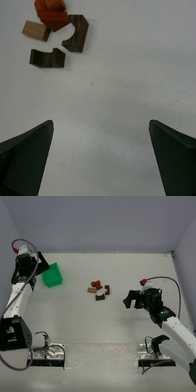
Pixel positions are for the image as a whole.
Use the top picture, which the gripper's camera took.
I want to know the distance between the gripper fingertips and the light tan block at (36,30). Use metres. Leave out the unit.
0.272
